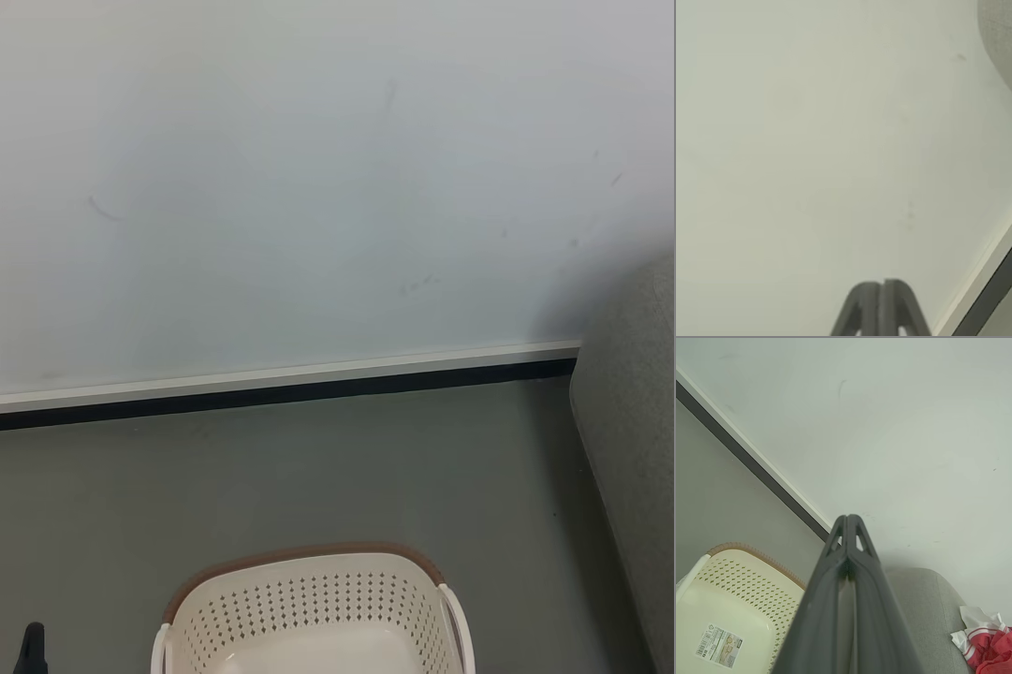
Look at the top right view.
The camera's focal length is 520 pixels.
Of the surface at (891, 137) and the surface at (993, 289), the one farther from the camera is the surface at (993, 289).
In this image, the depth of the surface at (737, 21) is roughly 55.1 cm.
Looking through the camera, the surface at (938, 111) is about 62.3 cm away.
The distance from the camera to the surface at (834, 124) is 60.5 cm.
